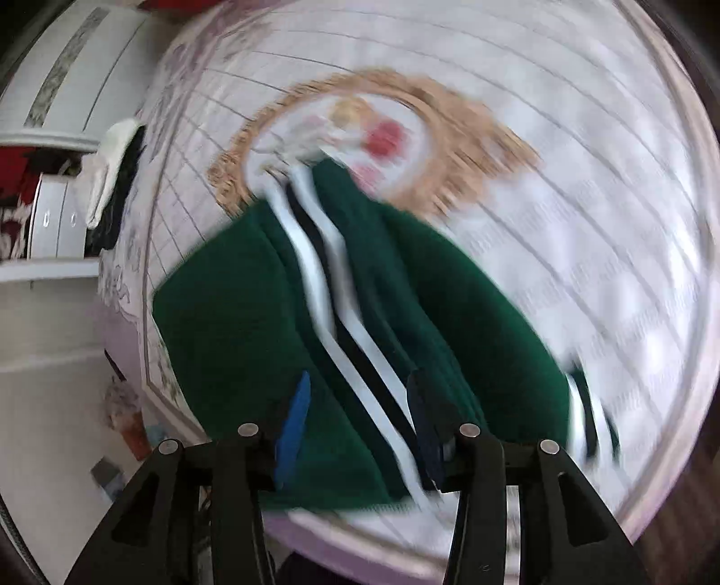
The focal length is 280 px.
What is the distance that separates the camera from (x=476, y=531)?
40 mm
